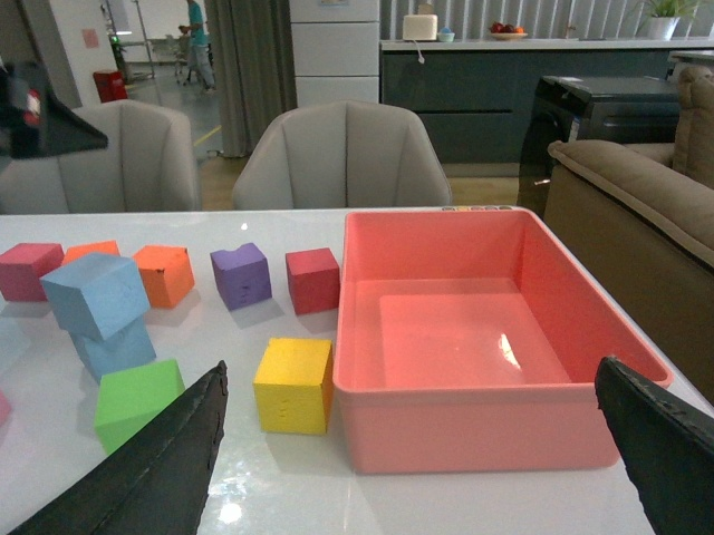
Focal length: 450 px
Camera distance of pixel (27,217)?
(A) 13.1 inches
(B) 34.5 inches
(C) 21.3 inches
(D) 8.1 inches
B
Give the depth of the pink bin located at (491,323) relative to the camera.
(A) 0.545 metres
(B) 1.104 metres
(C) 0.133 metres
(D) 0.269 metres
A
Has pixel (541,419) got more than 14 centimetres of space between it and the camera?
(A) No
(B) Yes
B
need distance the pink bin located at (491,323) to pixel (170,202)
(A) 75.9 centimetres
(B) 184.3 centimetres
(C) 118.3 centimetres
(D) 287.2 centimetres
A
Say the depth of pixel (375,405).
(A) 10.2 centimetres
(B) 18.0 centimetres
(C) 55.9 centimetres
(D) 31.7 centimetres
D
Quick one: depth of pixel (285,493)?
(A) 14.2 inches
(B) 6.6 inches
A
